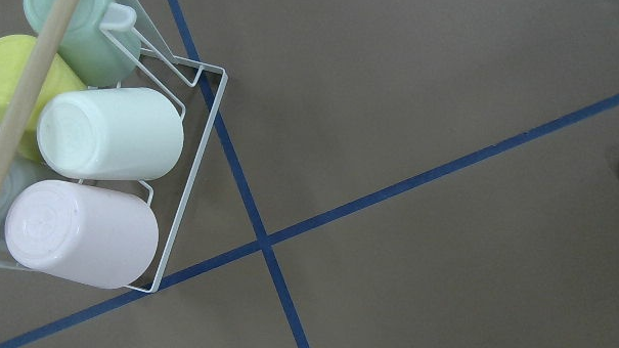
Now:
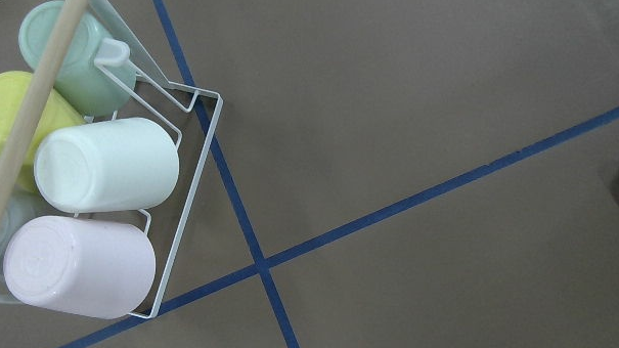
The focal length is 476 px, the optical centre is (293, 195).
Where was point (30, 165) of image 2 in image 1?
[32, 130]
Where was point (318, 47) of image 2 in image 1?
[325, 24]
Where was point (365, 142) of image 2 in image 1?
[371, 121]
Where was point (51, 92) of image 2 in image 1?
[55, 57]
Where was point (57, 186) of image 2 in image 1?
[61, 151]
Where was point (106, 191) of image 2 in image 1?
[110, 158]
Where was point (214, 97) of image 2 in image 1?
[219, 73]
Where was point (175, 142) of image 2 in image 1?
[180, 115]
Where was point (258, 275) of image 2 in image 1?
[260, 252]
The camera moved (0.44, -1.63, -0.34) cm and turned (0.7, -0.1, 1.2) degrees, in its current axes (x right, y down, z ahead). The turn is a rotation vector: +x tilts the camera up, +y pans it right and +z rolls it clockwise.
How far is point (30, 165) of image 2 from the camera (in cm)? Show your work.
Match in image 1: (32, 130)
Lens distortion: small
With the camera's turn undone = (32, 130) rotated by (-0.7, 0.1, -1.2) degrees = (32, 141)
Disparity in y = 141 - 165 = -24 px
Pixels from centre = 141 - 195 = -54 px
Depth = (focal length · move down - pixels from centre · move ahead) / disparity = (476 · (-1.63) - (-54) · (-0.34)) / (-24) = (-775.88 - 18.36) / (-24) = -794.24 / (-24) = 33.1 cm
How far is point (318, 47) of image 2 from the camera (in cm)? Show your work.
Match in image 1: (325, 24)
Lens distortion: small
With the camera's turn undone = (325, 24) rotated by (-0.7, 0.1, -1.2) degrees = (322, 30)
Disparity in y = 30 - 47 = -17 px
Pixels from centre = 30 - 195 = -165 px
Depth = (focal length · move down - pixels from centre · move ahead) / disparity = (476 · (-1.63) - (-165) · (-0.34)) / (-17) = (-775.88 - 56.1) / (-17) = -831.98 / (-17) = 48.9 cm
